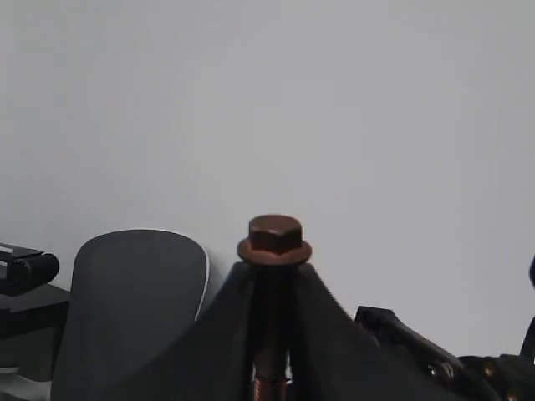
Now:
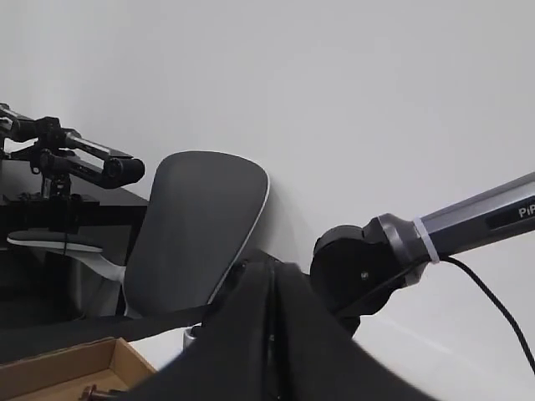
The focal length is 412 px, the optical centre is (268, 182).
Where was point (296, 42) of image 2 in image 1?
[214, 104]
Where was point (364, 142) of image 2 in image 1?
[303, 204]
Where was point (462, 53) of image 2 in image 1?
[387, 104]
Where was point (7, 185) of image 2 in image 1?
out of view
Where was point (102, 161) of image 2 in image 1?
[5, 264]
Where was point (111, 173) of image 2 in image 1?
[16, 279]
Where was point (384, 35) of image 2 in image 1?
[304, 91]
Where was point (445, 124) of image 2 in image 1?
[383, 178]
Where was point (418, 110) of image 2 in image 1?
[353, 166]
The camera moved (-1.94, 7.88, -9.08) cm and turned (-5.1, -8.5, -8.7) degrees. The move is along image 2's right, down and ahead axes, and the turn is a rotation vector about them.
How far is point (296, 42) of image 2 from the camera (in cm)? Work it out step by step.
Match in image 1: (214, 104)
Lens distortion: small
Without the rotation = (214, 104) rotated by (5.1, 8.5, 8.7) degrees = (290, 63)
Disparity in y = 63 - 42 = 21 px
Pixels from centre = 63 - 182 = -119 px
Depth = (focal length * move down - pixels from centre * move ahead) / disparity = (412 * 7.88 - (-119) * (-9.08)) / 21 = (3246.56 - 1080.52) / 21 = 2166.04 / 21 = 103.1 cm
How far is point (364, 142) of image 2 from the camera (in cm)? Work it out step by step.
Match in image 1: (303, 204)
Lens distortion: small
Without the rotation = (303, 204) rotated by (5.1, 8.5, 8.7) degrees = (364, 177)
Disparity in y = 177 - 142 = 35 px
Pixels from centre = 177 - 182 = -5 px
Depth = (focal length * move down - pixels from centre * move ahead) / disparity = (412 * 7.88 - (-5) * (-9.08)) / 35 = (3246.56 - 45.4) / 35 = 3201.16 / 35 = 91.5 cm
